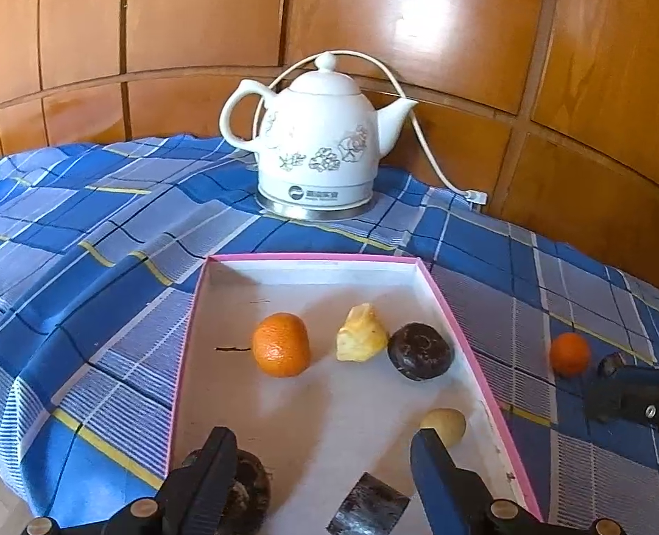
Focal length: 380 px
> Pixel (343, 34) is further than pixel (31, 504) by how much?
0.364 m
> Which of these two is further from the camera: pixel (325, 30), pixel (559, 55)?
pixel (325, 30)
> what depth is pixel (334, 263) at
0.325 m
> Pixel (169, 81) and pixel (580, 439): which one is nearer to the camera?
pixel (580, 439)
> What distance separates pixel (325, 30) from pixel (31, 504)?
0.669 m
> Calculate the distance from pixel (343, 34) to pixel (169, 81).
0.360 m
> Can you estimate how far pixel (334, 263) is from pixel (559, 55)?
0.463 m
